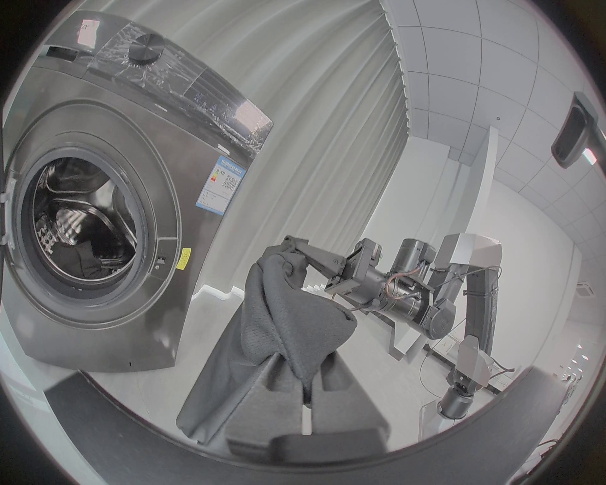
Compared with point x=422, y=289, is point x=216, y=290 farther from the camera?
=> Yes
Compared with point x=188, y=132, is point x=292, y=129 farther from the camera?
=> Yes
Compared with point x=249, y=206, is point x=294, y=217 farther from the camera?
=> Yes
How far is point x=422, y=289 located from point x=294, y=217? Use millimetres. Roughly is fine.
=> 1000 mm
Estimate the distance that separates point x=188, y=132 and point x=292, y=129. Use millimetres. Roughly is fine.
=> 798 mm
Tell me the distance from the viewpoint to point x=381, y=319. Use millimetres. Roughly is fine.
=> 2252 mm
